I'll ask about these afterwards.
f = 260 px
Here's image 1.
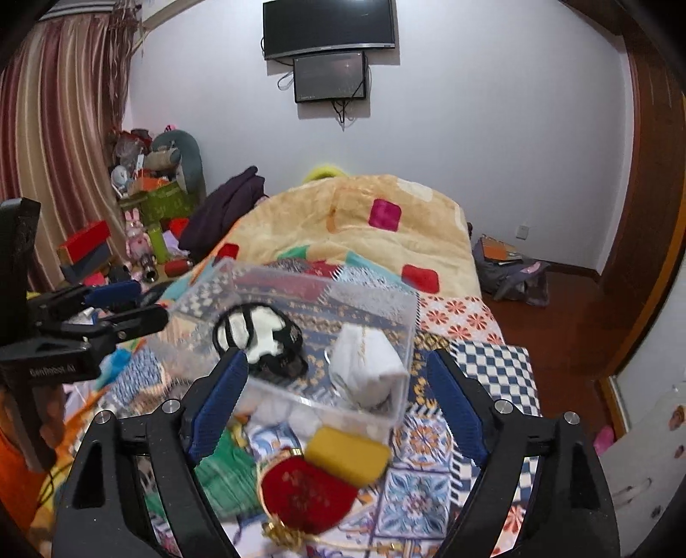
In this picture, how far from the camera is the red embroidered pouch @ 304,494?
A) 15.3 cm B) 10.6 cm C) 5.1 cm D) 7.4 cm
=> A
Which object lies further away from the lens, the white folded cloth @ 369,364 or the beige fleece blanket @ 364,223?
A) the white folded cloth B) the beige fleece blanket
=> B
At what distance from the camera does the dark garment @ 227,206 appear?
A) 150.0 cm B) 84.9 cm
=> B
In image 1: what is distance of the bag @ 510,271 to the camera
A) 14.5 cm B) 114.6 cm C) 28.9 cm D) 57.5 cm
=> B
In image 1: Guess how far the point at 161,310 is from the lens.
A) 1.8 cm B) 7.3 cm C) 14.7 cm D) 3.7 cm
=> C
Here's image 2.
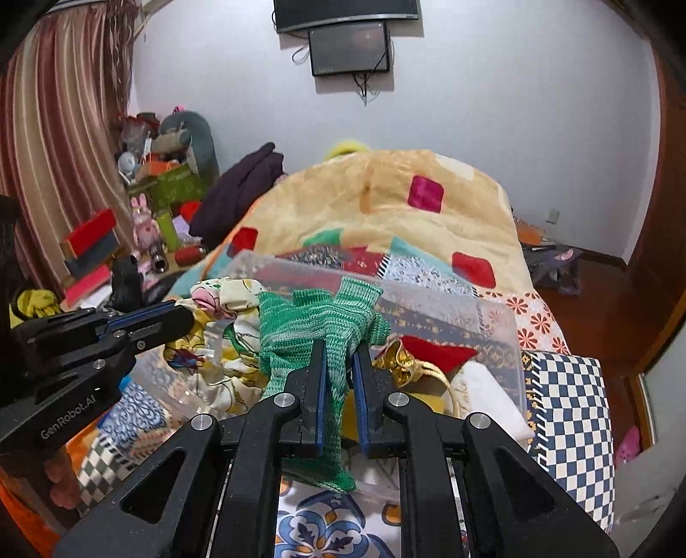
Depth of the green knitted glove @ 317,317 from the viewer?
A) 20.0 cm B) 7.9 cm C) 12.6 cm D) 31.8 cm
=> C
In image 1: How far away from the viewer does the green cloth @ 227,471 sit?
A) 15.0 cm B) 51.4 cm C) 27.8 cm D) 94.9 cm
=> A
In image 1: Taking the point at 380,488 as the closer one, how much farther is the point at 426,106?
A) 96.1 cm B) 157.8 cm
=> A
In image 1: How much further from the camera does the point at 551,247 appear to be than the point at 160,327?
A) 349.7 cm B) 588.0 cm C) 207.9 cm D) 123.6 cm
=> D
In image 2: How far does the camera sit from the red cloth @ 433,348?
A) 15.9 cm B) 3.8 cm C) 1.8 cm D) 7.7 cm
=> A
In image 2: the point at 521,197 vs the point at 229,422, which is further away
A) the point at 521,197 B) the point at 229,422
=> A
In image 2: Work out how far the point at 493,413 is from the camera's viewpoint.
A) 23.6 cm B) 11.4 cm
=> B
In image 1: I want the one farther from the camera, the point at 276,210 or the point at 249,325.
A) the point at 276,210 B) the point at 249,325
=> A
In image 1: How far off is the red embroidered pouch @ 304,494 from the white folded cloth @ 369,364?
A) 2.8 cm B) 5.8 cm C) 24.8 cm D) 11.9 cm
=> D
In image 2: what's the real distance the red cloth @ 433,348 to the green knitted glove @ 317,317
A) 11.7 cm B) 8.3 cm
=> B
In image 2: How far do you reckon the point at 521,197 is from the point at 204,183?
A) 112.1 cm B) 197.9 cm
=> B
